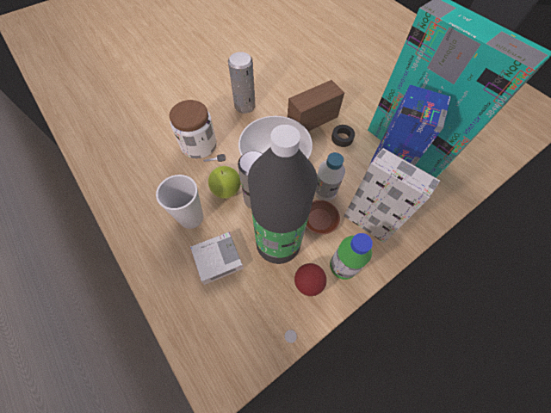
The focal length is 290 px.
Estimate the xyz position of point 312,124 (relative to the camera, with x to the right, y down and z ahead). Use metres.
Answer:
(0.086, -0.194, 0.688)

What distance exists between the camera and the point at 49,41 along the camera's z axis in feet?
2.77

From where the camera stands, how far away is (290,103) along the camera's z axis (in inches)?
25.61

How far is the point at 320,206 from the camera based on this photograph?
1.977ft

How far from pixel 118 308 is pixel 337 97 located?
81.4 centimetres

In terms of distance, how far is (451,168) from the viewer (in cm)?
66.0

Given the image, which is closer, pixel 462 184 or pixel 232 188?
pixel 232 188

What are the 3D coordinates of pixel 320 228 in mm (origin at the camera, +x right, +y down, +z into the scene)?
(90, 44, 584)

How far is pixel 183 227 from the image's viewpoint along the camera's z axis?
1.918 ft

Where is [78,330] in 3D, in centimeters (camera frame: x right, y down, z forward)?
(-38.8, 24.5, 57.5)

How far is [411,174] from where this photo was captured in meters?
0.43

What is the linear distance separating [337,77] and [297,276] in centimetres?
56.7

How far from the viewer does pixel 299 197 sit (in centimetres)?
34.2

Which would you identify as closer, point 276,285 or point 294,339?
point 294,339

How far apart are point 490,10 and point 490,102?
5.717 ft

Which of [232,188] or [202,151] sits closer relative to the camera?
[232,188]

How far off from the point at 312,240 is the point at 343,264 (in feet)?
0.36

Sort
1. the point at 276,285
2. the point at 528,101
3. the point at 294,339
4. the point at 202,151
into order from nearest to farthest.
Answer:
the point at 294,339, the point at 276,285, the point at 202,151, the point at 528,101

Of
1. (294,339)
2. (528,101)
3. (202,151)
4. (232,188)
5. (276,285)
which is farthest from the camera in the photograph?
(528,101)

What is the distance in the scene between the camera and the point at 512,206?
1419mm

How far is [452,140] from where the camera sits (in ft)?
1.81

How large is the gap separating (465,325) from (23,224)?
58.00 inches

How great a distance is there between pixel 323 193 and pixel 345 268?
169mm
